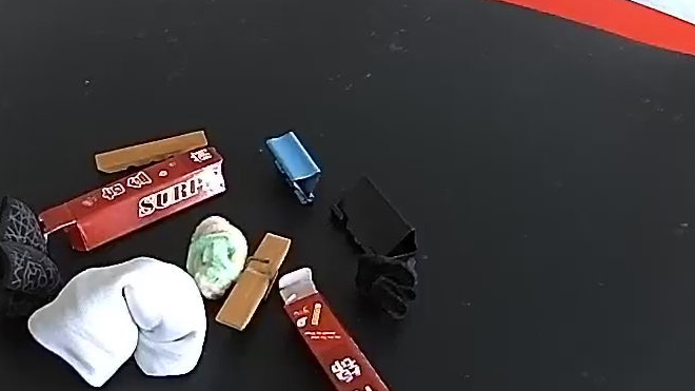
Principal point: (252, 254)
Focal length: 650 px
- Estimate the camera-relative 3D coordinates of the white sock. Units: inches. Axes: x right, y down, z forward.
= (-1.9, 1.4, 9.4)
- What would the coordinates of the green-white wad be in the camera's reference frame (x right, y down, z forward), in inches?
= (-0.6, 0.4, 10.9)
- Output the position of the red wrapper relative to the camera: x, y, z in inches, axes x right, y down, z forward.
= (1.4, 2.1, 9.5)
